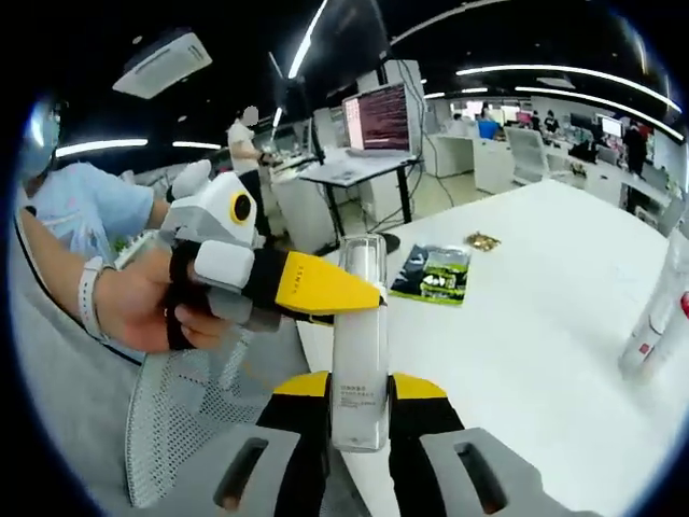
Taking depth into account, what's the distance between point x=520, y=344 and the white table near x=537, y=344?
Answer:
26 mm
Give me the range from the camera to the white table near x=537, y=344.
Answer:
209 mm
Please tell me the depth of point x=339, y=378 as seen from the camera.
Answer:
98 mm
please estimate depth for point x=512, y=128
Answer:
1246 mm
Distance of point x=250, y=206 from the lens?
Answer:
169 mm
What is the distance between the camera and point x=450, y=282?
Answer:
335 mm
